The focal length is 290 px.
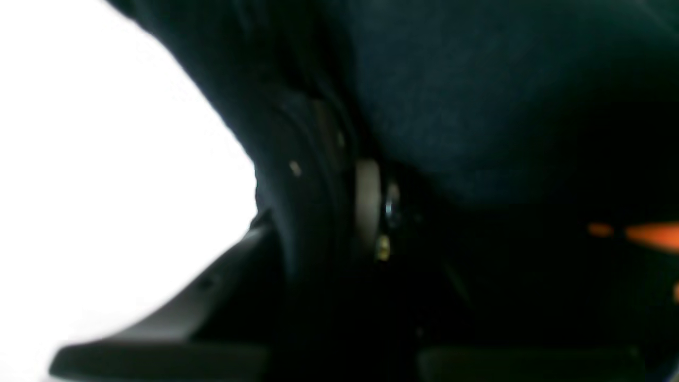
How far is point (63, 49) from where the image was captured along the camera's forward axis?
0.110 m

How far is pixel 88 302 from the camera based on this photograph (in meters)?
0.139

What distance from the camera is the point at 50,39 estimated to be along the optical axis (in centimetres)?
11.0

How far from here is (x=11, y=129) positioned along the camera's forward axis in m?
0.120

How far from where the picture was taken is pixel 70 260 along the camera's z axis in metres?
0.135
